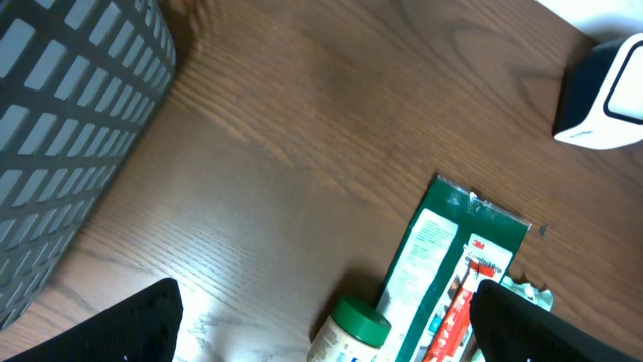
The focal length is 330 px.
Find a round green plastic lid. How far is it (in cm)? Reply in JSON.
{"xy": [356, 317], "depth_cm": 34.1}
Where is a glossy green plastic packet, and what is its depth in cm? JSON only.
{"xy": [463, 230], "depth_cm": 40.5}
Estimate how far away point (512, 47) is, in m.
0.43
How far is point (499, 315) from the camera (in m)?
0.08
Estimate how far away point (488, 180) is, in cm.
42.9
